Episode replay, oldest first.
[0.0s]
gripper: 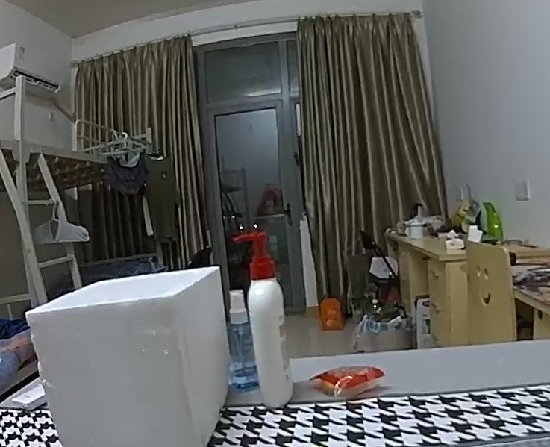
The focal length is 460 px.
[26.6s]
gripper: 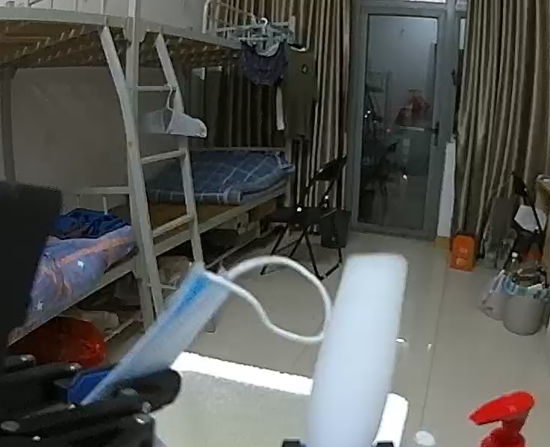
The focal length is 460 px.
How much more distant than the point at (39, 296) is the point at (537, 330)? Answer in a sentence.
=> The distance from the camera to the point at (537, 330) minus the distance to the point at (39, 296) comes out to 0.85 meters.
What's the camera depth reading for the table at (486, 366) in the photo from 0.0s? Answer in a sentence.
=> From the look of it, the table at (486, 366) in the photo from 0.0s is 0.53 meters from the camera.
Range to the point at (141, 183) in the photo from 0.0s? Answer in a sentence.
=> Relative to the camera, the point at (141, 183) in the photo from 0.0s sits at a depth of 3.25 meters.
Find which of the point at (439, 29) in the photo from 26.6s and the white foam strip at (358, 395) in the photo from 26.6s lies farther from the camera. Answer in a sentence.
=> Of the point at (439, 29) in the photo from 26.6s and the white foam strip at (358, 395) in the photo from 26.6s, the one with the larger depth is the point at (439, 29) in the photo from 26.6s.
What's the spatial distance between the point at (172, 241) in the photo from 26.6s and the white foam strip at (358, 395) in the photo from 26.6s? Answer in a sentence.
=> The segment joining the point at (172, 241) in the photo from 26.6s and the white foam strip at (358, 395) in the photo from 26.6s has a length of 2.15 meters.
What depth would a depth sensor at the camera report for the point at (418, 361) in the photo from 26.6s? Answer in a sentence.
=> Measured from the camera, the point at (418, 361) in the photo from 26.6s is 1.91 meters away.
